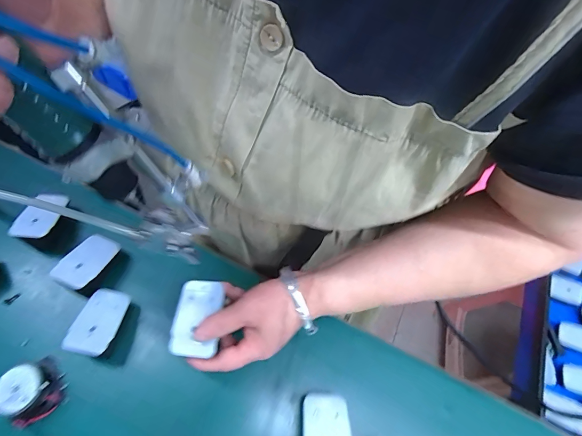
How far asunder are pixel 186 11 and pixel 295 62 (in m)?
0.070

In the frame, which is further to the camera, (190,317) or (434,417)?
(434,417)

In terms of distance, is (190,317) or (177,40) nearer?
(177,40)

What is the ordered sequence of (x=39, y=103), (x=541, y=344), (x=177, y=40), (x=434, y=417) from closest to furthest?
(x=39, y=103) < (x=177, y=40) < (x=434, y=417) < (x=541, y=344)

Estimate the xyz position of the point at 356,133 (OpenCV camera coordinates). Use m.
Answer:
(0.033, -0.043, 0.184)

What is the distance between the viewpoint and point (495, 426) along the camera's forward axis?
1.271ft

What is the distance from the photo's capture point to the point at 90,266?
0.385 meters

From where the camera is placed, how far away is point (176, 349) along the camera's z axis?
317 mm

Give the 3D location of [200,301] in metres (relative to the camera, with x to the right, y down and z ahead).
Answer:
(-0.088, 0.080, 0.335)

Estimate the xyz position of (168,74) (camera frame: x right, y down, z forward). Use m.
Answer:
(-0.080, -0.093, 0.224)

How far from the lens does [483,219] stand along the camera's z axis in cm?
27.2

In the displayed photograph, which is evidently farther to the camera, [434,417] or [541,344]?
[541,344]

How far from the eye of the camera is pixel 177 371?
16.10 inches

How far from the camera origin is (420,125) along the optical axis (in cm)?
17.8

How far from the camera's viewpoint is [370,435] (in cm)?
36.0

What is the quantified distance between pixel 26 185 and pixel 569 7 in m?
0.576

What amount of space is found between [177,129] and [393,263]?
0.641 feet

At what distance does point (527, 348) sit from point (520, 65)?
70.1cm

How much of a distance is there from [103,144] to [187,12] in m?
0.088

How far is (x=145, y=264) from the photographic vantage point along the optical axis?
1.416 feet

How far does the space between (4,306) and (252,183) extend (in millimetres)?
356

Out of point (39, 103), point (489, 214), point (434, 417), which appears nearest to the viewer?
point (39, 103)

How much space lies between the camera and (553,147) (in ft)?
0.593
